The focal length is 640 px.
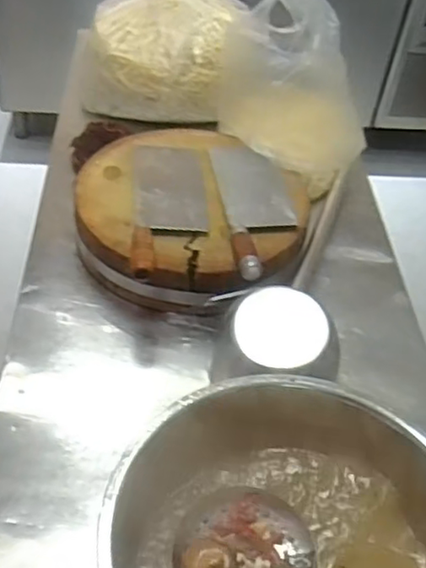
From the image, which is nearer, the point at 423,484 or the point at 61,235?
the point at 423,484

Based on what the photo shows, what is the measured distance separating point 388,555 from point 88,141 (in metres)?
0.890

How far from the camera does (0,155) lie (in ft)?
8.406

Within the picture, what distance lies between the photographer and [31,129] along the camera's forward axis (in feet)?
9.036

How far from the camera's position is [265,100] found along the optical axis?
1.107 meters

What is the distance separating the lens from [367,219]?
1.150 meters

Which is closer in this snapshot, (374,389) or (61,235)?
(374,389)

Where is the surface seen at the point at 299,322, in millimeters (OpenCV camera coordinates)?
(108, 49, 800)

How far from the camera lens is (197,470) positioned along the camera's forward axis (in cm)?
69.7

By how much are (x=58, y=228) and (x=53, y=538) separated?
21.15 inches

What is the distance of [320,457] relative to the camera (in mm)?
719

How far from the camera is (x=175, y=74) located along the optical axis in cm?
120.4

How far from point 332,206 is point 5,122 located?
2.007 metres

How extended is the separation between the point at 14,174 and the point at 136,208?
172.4 centimetres

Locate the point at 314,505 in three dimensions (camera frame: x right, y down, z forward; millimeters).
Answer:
(107, 235, 674)

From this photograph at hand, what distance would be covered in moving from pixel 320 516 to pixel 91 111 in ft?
3.134

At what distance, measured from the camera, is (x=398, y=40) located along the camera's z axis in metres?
2.523

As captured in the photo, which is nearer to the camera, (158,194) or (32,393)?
(32,393)

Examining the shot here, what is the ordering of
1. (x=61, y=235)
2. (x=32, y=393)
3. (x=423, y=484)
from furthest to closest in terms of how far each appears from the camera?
(x=61, y=235), (x=32, y=393), (x=423, y=484)

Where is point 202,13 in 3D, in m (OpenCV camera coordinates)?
(-0.021, -0.519, 1.256)

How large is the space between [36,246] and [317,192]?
50.4cm

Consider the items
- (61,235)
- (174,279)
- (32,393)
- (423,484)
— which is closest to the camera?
(423,484)

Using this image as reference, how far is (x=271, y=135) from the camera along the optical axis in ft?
3.671
